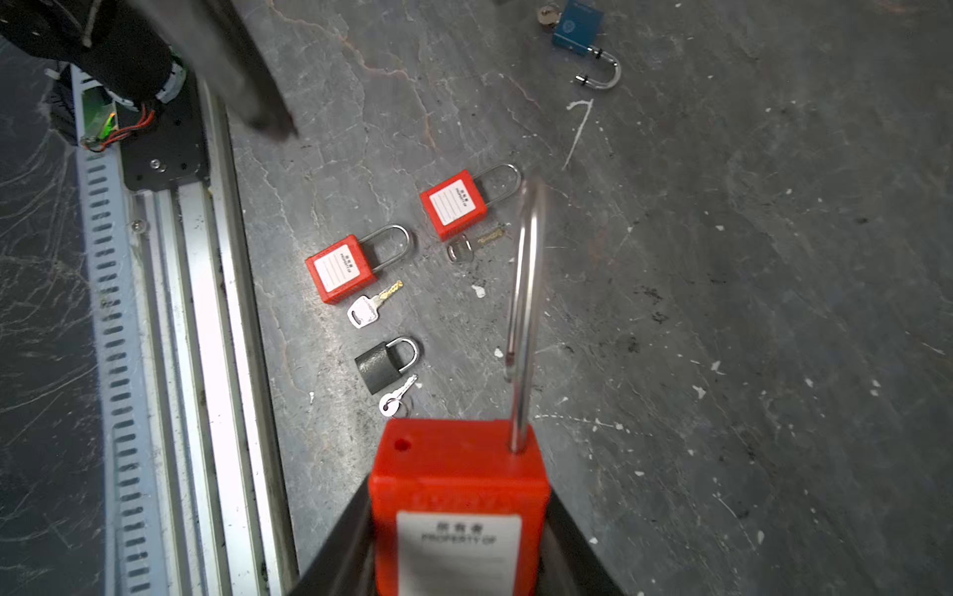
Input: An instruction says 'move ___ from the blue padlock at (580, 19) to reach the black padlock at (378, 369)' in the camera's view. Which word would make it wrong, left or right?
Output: right
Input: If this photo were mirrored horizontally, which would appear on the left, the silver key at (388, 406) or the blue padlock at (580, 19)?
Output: the blue padlock
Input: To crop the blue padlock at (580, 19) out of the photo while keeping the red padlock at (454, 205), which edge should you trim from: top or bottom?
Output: top
